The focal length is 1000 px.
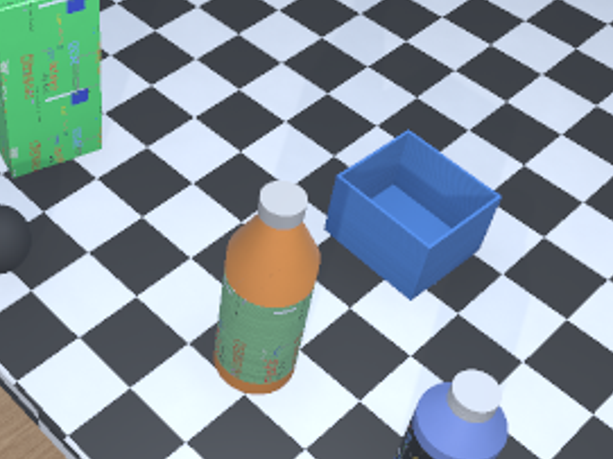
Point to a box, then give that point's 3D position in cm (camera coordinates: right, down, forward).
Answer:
(44, 64), at (-21.0, -13.3, 78.3)

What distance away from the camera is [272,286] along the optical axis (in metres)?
0.654

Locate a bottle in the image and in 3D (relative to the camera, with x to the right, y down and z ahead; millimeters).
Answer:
(265, 292), at (-28, 41, 657)

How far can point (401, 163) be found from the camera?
2.911 ft

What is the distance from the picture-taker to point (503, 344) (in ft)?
2.672

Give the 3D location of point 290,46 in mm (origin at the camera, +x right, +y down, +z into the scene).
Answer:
(-18, -185, 1021)

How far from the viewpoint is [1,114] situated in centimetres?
81.2

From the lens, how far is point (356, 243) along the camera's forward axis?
0.843m

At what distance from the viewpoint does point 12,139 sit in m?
0.821

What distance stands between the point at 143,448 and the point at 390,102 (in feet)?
1.431

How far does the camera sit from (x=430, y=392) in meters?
0.672

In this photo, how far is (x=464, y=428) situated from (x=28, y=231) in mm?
358

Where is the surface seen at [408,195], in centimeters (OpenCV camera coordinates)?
(8.5, -3.0, 90.1)

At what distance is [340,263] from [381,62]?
26.7 centimetres

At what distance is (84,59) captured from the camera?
80.4 centimetres
